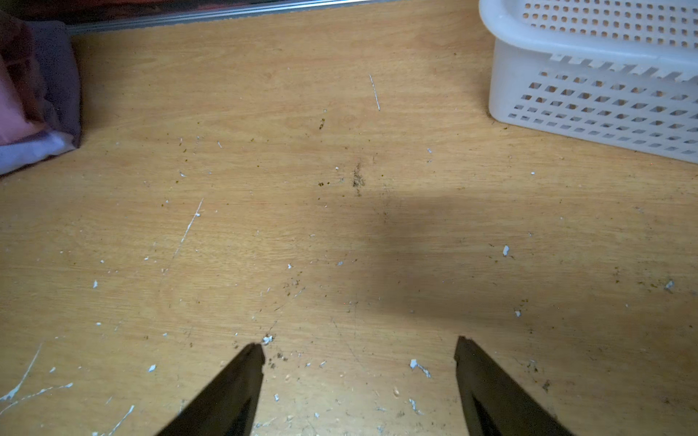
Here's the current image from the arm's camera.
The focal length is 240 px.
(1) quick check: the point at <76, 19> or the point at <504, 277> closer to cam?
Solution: The point at <504, 277>
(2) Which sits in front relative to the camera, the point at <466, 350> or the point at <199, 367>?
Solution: The point at <466, 350>
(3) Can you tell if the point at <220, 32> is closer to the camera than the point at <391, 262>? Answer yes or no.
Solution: No
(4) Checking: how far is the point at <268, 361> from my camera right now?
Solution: Approx. 7.7in
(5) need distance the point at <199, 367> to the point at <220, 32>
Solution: Approx. 15.6in
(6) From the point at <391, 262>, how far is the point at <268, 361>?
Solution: Approx. 4.9in
